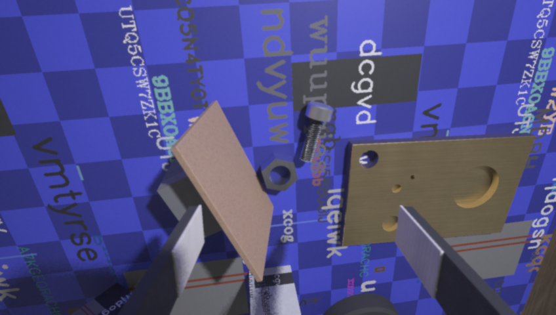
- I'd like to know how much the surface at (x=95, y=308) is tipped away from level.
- 90 deg
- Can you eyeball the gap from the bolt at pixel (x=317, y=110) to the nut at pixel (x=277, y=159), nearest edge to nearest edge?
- 0.006 meters
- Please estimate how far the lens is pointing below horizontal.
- 66 deg
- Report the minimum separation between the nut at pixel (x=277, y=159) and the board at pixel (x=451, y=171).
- 0.043 meters
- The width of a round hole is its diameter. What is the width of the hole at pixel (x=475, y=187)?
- 0.042 meters
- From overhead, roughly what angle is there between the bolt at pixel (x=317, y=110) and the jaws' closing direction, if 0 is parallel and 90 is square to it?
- 77 deg
